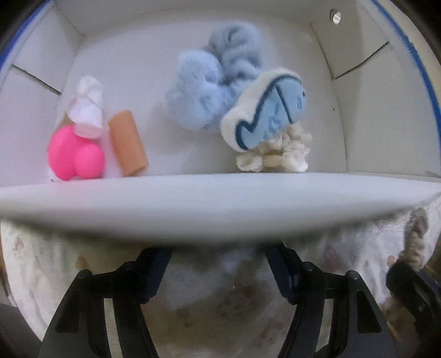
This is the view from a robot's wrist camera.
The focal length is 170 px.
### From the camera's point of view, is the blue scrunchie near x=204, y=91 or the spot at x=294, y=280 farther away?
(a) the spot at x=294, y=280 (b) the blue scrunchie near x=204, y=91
b

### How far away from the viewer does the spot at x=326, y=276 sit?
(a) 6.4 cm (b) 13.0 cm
a

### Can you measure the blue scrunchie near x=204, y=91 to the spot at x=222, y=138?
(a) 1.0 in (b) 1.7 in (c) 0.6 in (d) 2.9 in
b

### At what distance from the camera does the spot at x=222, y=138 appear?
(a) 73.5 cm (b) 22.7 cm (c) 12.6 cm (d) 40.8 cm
c

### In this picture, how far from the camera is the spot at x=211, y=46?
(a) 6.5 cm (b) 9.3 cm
b

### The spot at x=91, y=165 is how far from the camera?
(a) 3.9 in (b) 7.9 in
a

